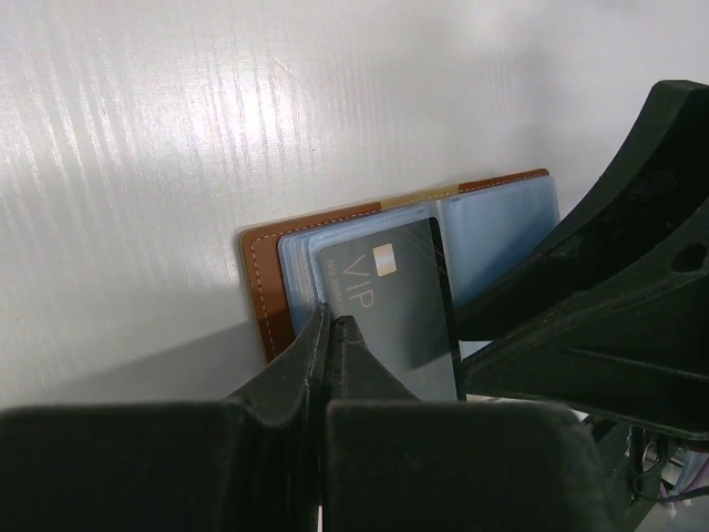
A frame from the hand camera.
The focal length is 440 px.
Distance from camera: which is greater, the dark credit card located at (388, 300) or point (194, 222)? The dark credit card located at (388, 300).
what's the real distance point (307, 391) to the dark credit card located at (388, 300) About 3.3 in.
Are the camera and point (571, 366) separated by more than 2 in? Yes.
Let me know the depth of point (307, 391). About 3.2 in.
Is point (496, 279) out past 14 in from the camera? No.
